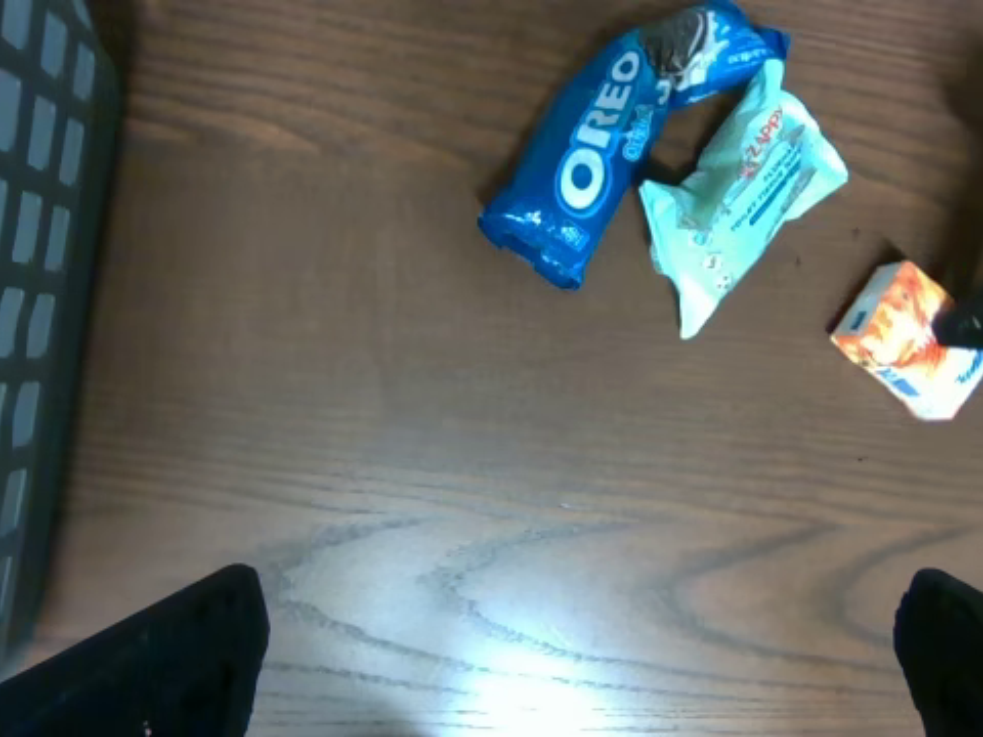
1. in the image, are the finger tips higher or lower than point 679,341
The finger tips are lower in the image.
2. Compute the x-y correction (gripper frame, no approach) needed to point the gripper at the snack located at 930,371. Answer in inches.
Shift 7in right and 3in down.
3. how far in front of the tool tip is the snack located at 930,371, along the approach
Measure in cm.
I'd say 25cm.
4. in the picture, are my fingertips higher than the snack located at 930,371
No.
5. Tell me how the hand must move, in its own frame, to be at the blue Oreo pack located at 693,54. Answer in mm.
Shift 55mm right, 68mm up and 281mm forward.
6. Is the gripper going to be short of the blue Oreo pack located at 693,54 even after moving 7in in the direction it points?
Yes
